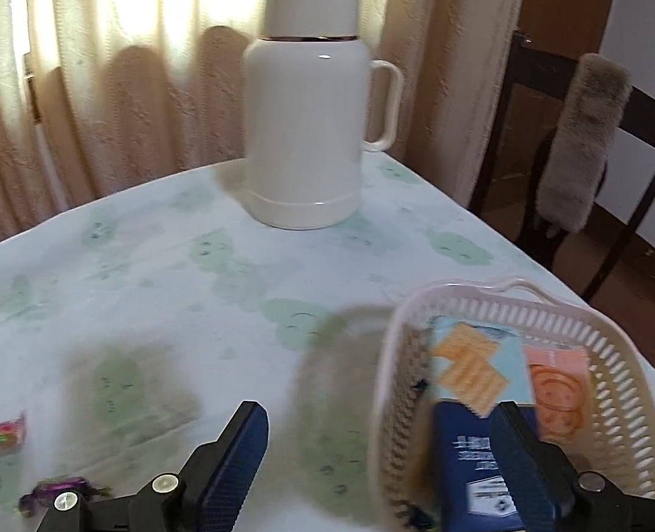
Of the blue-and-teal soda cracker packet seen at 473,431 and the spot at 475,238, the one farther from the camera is the spot at 475,238.
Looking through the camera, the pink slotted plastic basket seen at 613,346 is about 18.6 cm away.
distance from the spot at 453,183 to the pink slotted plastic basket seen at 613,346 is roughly 107.9 cm
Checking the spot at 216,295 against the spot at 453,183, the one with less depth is the spot at 216,295.
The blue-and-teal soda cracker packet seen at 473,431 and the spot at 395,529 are 5.5 cm apart.
